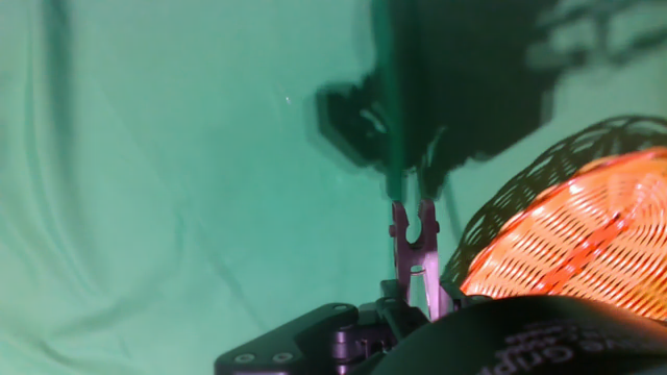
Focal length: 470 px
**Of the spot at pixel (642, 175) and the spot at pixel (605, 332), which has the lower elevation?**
spot at pixel (642, 175)

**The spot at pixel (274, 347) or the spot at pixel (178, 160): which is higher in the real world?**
spot at pixel (274, 347)

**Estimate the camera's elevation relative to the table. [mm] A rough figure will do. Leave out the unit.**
283

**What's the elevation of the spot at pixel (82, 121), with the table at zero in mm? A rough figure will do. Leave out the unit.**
0

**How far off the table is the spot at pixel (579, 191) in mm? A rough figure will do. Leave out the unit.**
16

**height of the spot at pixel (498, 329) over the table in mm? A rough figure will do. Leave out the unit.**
212

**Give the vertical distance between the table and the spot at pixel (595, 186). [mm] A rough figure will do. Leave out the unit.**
15

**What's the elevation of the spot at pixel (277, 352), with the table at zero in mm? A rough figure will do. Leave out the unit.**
194

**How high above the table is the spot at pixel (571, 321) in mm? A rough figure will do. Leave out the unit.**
211

